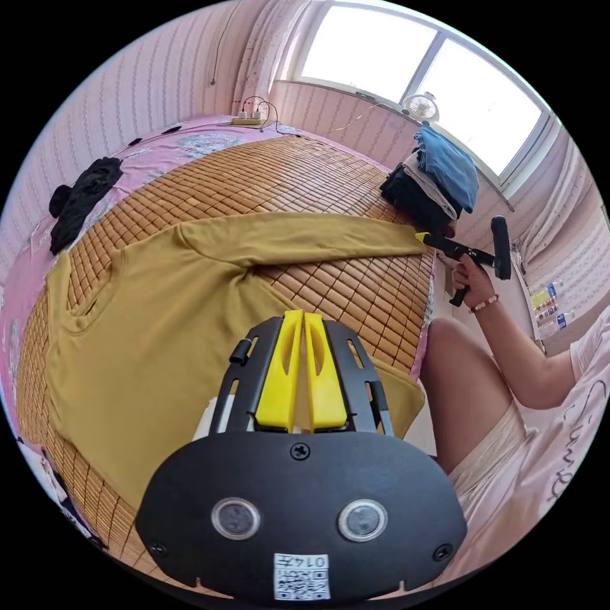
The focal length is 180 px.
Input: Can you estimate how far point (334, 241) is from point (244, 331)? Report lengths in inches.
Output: 9.5 inches
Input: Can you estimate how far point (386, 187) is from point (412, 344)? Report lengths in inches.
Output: 20.4 inches
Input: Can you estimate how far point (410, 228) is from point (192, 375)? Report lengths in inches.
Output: 25.6 inches
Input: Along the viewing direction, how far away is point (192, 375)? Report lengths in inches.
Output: 7.5 inches
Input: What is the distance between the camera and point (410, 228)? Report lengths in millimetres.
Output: 479 millimetres
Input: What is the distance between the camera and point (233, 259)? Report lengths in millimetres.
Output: 261 millimetres
